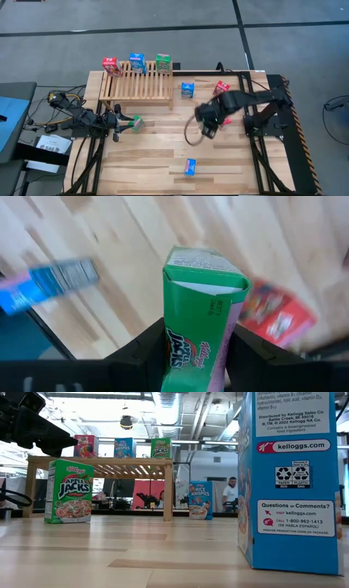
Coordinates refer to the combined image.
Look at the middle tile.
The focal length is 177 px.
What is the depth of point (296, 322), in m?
0.207
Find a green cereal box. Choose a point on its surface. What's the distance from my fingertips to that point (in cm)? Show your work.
Where the fingertips would meet: pixel (193, 325), depth: about 10.9 cm
Green cereal box: pixel (199, 313), depth: about 7.0 cm
Ahead = object depth - fingertip depth = 7.0 - 10.9 = -3.9 cm
Right of the fingertips: about -0.2 cm
Down from the fingertips: about -1.1 cm
Straight-line distance = sqrt(ahead^2 + right^2 + down^2) = sqrt((-3.9)^2 + (-0.2)^2 + (-1.1)^2) = 4.1 cm
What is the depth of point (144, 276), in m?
0.329
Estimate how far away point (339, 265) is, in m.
0.306
